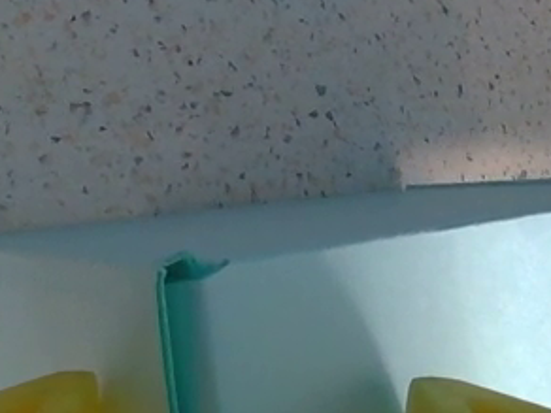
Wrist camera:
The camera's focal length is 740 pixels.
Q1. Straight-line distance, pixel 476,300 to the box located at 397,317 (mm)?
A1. approximately 18 millimeters

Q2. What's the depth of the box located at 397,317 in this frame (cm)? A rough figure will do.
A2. approximately 10 centimeters

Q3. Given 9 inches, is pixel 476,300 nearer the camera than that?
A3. yep

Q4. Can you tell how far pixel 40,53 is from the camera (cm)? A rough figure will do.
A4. approximately 18 centimeters

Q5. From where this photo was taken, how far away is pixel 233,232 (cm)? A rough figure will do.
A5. approximately 12 centimeters

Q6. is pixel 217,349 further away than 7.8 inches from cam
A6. nope

